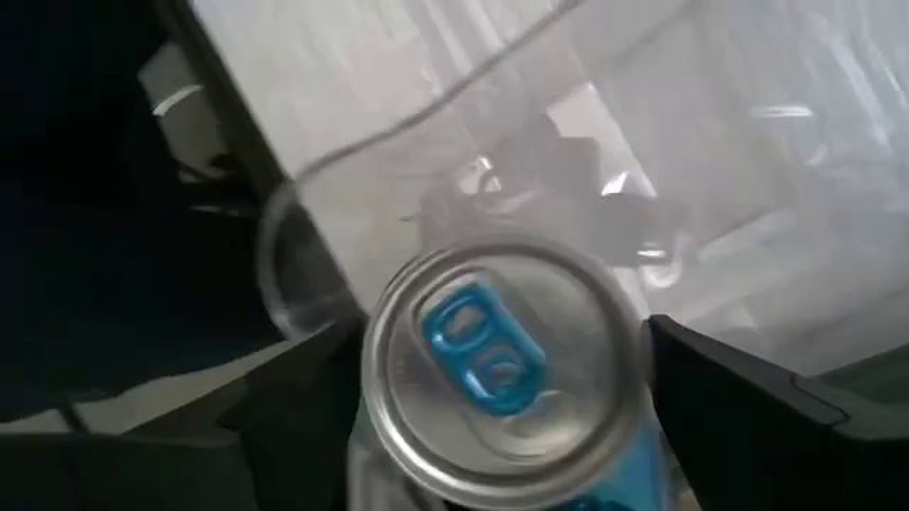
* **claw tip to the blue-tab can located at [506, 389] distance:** 16 millimetres
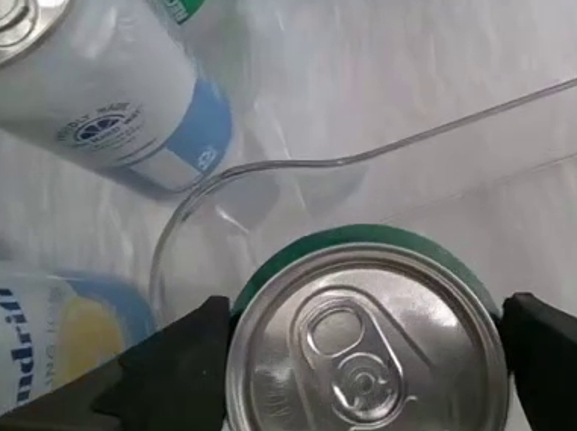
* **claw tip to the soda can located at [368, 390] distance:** 21 millimetres
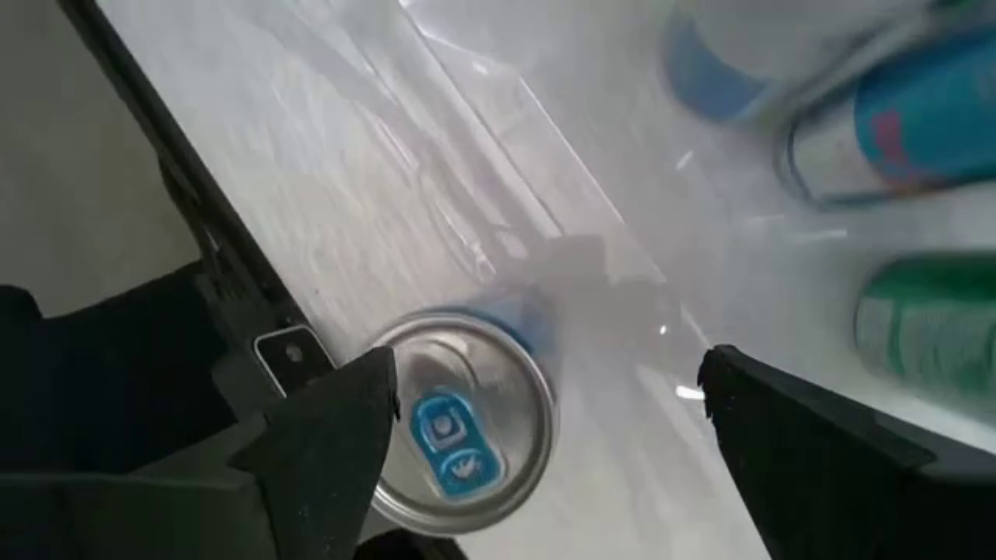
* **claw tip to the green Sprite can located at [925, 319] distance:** 149 millimetres
